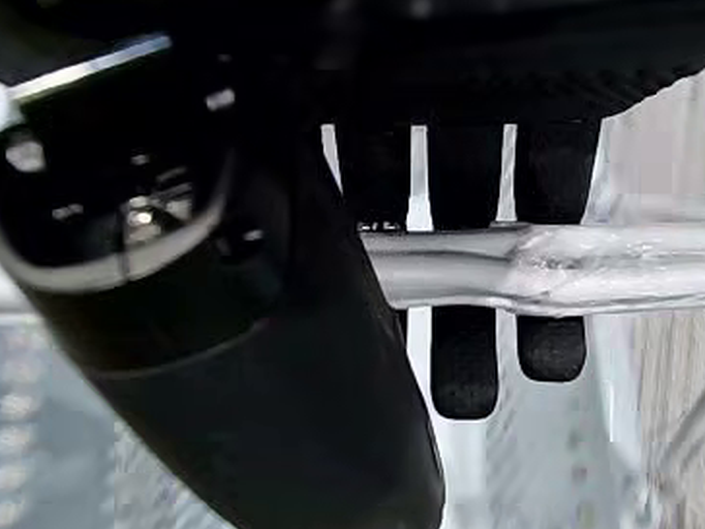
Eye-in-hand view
**Question:** Say whether pixel x=305, y=328 is located less than 38 mm from the camera that shot this.
**Answer:** no

**Question:** Is pixel x=359, y=371 more than 30 mm from where the picture was taken?
**Answer:** yes

**Question:** I'd like to know the distance between pixel x=305, y=328 and pixel x=359, y=371.
**Answer:** Straight-line distance, pixel x=305, y=328 to pixel x=359, y=371: 12 mm.

**Question:** Pixel x=374, y=330 — depth?
**Answer:** Pixel x=374, y=330 has a depth from the camera of 70 mm.

**Question:** how far is it pixel x=374, y=330 to pixel x=291, y=340
**Answer:** A straight line from pixel x=374, y=330 to pixel x=291, y=340 would be 13 mm long.

**Question:** I'd like the distance from the camera to pixel x=293, y=398.
**Answer:** From the viewpoint of this photo, pixel x=293, y=398 is 65 mm away.

**Question:** Does pixel x=479, y=384 lie farther from the camera than pixel x=291, y=340?
**Answer:** yes

**Question:** For this image, determine the depth of pixel x=578, y=214.
**Answer:** Along the camera's viewing axis, pixel x=578, y=214 is 116 mm out.

